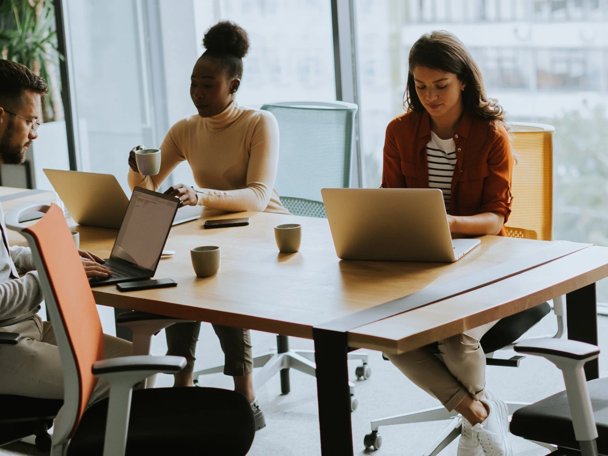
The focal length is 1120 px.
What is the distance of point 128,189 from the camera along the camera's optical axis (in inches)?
202

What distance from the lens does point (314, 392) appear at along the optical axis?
416 centimetres

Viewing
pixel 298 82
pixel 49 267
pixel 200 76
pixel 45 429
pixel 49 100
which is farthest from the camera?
pixel 49 100

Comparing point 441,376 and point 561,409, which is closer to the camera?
point 561,409

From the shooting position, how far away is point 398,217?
282 centimetres

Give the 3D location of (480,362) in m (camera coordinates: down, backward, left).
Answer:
(0.38, -3.10, -0.49)

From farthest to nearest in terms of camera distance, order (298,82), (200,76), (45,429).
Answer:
(298,82), (200,76), (45,429)

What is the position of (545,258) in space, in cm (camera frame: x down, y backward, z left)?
(8, -287, -63)

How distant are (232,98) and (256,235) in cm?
73

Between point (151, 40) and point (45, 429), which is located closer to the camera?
point (45, 429)

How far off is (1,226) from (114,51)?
384 centimetres

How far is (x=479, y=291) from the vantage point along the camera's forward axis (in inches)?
102

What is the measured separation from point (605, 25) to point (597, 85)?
10.0 inches

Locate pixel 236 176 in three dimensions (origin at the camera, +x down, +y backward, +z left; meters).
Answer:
(-0.18, -3.89, 0.24)

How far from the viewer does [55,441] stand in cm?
242

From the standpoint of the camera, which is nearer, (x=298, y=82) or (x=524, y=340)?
(x=524, y=340)

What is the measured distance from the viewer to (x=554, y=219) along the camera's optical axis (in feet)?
16.7

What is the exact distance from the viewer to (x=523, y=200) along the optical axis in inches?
143

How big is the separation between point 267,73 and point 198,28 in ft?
1.73

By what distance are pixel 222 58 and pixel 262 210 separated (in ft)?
1.73

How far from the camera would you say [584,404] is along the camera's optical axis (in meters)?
2.32

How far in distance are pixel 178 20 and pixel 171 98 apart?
44 centimetres

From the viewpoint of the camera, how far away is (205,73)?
3765 mm
